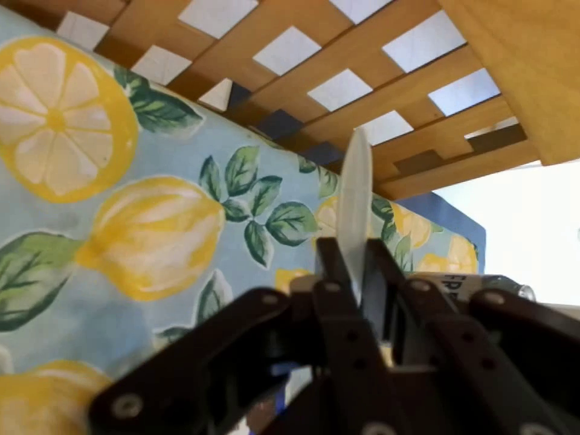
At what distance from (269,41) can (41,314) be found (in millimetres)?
202

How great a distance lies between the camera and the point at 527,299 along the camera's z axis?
0.12m

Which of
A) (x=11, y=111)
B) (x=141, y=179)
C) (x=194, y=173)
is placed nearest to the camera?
(x=11, y=111)

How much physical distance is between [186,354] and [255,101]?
0.878 ft

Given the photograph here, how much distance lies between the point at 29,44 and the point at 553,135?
0.36m

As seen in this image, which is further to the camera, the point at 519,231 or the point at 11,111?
the point at 519,231

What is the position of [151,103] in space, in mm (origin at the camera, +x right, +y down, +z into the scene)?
(-78, -65, 249)

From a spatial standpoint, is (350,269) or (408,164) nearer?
(350,269)

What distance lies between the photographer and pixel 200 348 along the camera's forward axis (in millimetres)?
99

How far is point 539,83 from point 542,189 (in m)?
3.47

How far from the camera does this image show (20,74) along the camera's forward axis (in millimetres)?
201

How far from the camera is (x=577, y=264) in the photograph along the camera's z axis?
3753 millimetres

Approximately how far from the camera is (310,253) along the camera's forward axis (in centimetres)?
33.7

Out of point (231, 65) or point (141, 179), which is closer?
point (141, 179)

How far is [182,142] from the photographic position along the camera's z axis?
0.26 m

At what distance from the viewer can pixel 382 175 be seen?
42.6 centimetres

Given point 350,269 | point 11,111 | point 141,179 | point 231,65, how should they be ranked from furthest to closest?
point 231,65, point 141,179, point 11,111, point 350,269

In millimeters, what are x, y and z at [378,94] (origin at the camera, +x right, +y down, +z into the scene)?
(65, -91, 331)

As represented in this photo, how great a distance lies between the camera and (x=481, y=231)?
2.51 meters

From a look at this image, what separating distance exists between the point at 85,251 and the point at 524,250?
3.25 metres

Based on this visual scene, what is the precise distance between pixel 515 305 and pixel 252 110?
10.52 inches

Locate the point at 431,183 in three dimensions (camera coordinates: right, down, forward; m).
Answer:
(0.132, -0.031, 0.421)

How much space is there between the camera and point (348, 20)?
27.2 centimetres
